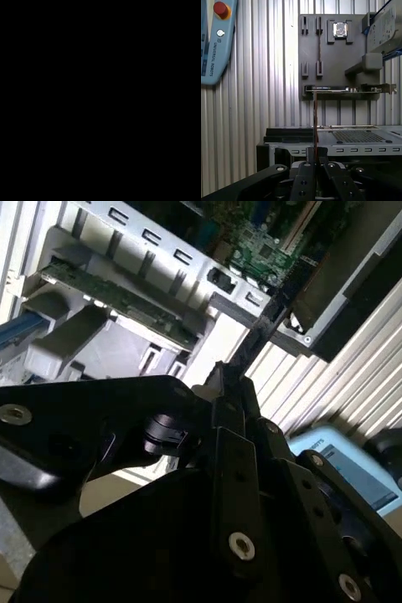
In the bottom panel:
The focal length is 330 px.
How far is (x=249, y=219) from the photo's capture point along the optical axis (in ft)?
1.091

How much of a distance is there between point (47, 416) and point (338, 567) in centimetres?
7.1

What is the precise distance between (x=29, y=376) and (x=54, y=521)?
409 millimetres

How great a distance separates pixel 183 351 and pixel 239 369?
0.203 m

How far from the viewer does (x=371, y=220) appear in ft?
0.900

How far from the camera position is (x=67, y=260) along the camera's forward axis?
0.342 m

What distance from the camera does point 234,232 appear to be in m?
0.340

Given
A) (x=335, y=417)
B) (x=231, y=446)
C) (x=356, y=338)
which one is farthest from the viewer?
(x=335, y=417)

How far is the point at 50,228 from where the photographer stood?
1.194ft

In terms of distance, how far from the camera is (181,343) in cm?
34.5

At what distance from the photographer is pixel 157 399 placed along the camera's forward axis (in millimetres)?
103

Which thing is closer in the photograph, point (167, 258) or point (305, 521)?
point (305, 521)

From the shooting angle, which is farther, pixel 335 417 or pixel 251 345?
pixel 335 417

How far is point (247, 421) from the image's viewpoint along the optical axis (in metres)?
0.129

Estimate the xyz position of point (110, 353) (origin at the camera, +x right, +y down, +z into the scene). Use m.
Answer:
(-0.116, -0.062, 0.433)

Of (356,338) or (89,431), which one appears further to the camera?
(356,338)

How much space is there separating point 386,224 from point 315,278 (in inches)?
5.27

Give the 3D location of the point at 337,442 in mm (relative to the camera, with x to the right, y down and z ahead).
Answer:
(190, 57, 450)

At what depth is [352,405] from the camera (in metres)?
0.454

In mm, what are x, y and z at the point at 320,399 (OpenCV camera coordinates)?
(167, -4, 452)

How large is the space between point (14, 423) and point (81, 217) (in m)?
0.361

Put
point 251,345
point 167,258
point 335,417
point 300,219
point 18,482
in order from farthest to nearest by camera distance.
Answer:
point 335,417 → point 300,219 → point 167,258 → point 251,345 → point 18,482

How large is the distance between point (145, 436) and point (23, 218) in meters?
0.374
